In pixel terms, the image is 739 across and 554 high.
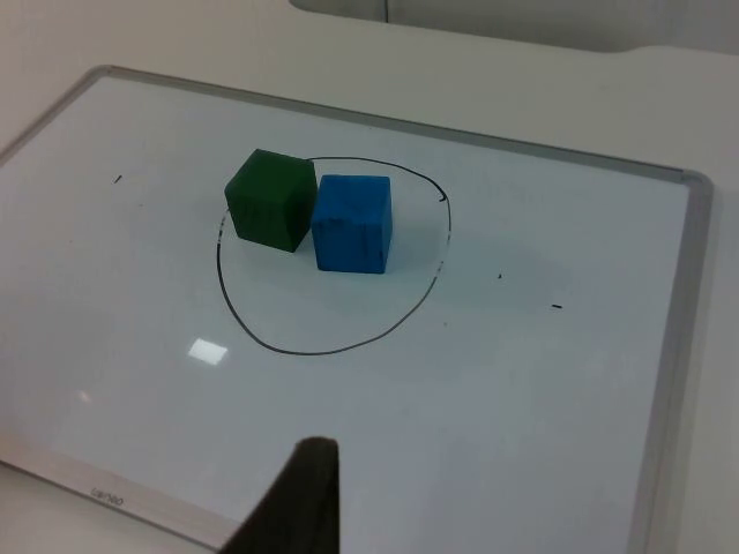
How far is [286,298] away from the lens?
488 mm

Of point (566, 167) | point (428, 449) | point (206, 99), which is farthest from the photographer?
point (206, 99)

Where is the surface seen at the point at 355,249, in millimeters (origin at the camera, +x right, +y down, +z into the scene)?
(-9, -32, 479)

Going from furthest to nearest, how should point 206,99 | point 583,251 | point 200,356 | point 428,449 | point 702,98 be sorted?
point 206,99, point 702,98, point 583,251, point 200,356, point 428,449

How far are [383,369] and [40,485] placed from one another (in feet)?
0.693

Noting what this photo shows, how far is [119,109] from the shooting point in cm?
65.6

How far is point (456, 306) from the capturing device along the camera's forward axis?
0.473 metres

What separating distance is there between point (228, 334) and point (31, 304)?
148 mm

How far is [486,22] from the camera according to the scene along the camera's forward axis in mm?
746

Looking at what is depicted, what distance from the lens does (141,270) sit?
0.517 metres

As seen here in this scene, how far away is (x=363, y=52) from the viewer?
699 mm

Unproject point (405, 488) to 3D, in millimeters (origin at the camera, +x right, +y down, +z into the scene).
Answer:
(21, 106, 390)

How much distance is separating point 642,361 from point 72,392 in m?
0.357

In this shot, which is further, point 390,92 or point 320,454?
point 390,92

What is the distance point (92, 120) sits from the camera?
0.646 m

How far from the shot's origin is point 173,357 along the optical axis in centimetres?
46.2

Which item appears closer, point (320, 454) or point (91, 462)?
point (320, 454)

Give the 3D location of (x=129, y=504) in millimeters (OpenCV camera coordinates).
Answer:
(-133, 117, 397)

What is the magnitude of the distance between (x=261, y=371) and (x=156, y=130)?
29.1cm

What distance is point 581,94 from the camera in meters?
0.629

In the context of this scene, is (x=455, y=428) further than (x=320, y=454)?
Yes

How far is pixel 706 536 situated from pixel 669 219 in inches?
9.30

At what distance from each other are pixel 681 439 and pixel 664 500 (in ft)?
0.137
